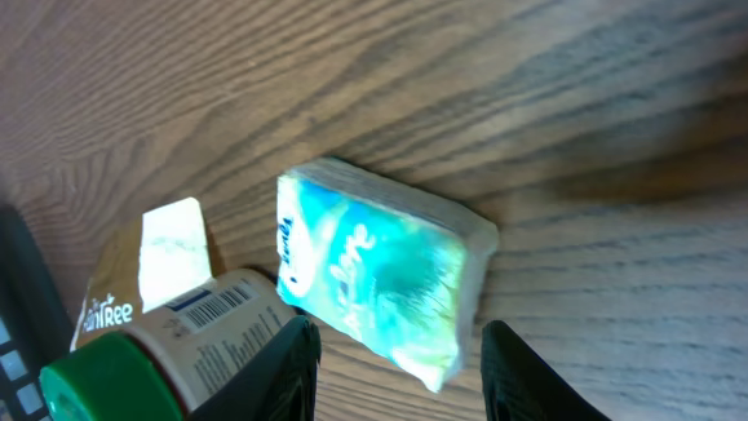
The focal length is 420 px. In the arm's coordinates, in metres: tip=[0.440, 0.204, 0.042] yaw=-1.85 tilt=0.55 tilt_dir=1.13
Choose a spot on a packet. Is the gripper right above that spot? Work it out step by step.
Packet: pixel (385, 247)
Going straight down, the gripper lands at: (451, 294)
Gap right in the picture ≈ -0.021 m
Gap up in the picture ≈ 0.008 m
Picture right, in the arm's axes = (cos(yaw), sin(yaw)) = (cos(-1.85), sin(-1.85)) = (-0.276, -0.961)
Picture up, in the arm's axes = (-sin(yaw), cos(yaw)) = (0.961, -0.276)
Move = gap right × picture right + gap up × picture up = -0.021 × (-0.276, -0.961) + 0.008 × (0.961, -0.276) = (0.013, 0.018) m
Target = tip + move = (0.440, 0.204) + (0.013, 0.018) = (0.453, 0.222) m
Length of the move = √(0.013² + 0.018²) = 0.022 m
Lined up (within 0.02 m)? 0.022 ≥ 0.02, so no
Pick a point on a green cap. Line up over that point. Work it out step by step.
Green cap: pixel (101, 384)
Going straight down, the gripper lands at: (451, 294)
Gap right in the picture ≈ -0.104 m
Gap up in the picture ≈ -0.045 m
Picture right, in the arm's axes = (cos(yaw), sin(yaw)) = (cos(-1.85), sin(-1.85)) = (-0.276, -0.961)
Picture up, in the arm's axes = (-sin(yaw), cos(yaw)) = (0.961, -0.276)
Move = gap right × picture right + gap up × picture up = -0.104 × (-0.276, -0.961) + (-0.045) × (0.961, -0.276) = (-0.015, 0.112) m
Target = tip + move = (0.440, 0.204) + (-0.015, 0.112) = (0.425, 0.316) m
Length of the move = √((-0.015)² + 0.112²) = 0.113 m
Lined up already (within 0.02 m)? 0.113 ≥ 0.02, so no
